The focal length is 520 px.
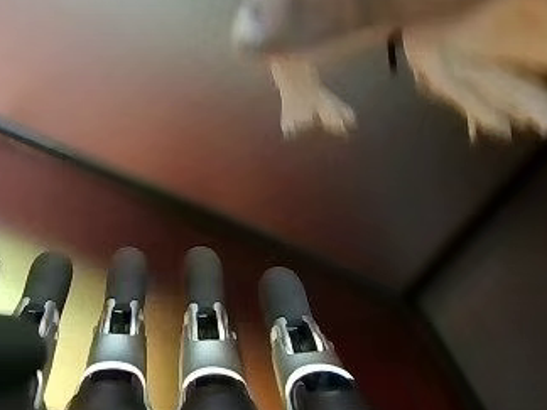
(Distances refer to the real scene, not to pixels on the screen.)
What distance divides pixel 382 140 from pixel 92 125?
1.778 ft

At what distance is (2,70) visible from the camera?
810 millimetres

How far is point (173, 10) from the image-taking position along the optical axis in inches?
32.83

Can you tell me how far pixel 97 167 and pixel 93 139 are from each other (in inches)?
2.26

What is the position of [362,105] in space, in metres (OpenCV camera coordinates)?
(0.154, -0.185, 1.006)

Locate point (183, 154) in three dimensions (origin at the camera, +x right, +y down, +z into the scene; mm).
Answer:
(-166, -97, 976)

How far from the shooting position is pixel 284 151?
1020 millimetres

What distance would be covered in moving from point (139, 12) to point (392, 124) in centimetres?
50.7

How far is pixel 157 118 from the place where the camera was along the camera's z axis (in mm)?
928

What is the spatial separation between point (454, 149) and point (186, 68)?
53.3cm

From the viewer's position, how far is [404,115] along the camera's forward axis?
1.036 metres

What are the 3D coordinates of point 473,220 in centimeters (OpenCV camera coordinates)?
(38.2, 2.1, 119.6)

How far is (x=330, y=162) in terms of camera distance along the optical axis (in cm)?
105.4

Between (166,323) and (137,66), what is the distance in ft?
1.414

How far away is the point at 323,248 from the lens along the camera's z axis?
1151mm

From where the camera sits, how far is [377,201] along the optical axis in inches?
44.16

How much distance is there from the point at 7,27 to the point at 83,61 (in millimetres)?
136

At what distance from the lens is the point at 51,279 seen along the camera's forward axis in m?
0.140
